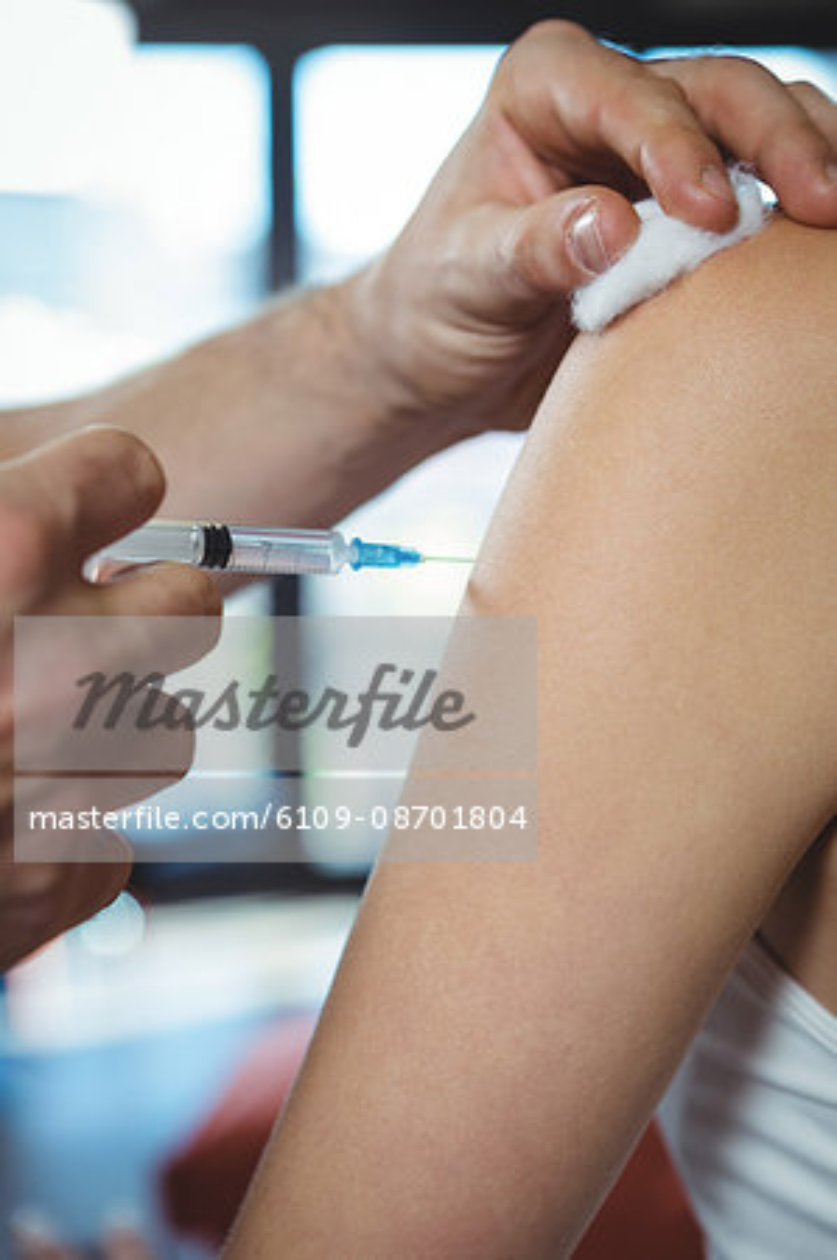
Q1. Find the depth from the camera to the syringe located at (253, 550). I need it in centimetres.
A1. 51.0 centimetres

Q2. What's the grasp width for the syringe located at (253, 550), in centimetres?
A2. 1.2 centimetres

